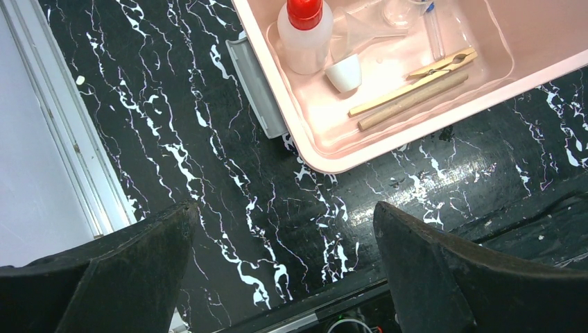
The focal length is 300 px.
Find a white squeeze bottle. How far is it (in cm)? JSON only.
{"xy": [305, 17], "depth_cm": 27.8}
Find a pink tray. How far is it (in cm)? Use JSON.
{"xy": [525, 35], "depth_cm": 31.8}
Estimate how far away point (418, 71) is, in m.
0.395
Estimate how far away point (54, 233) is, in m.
0.418
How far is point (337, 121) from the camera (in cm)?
40.5
